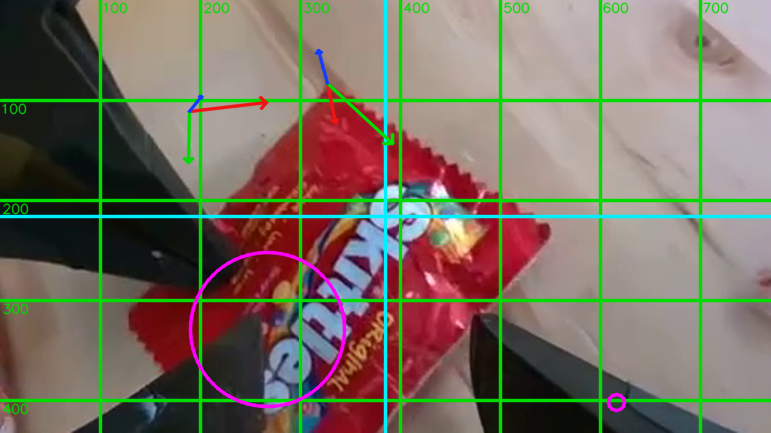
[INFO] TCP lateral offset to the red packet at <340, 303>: 0.3 inches to the left.
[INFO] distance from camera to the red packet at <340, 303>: 5.2 inches.
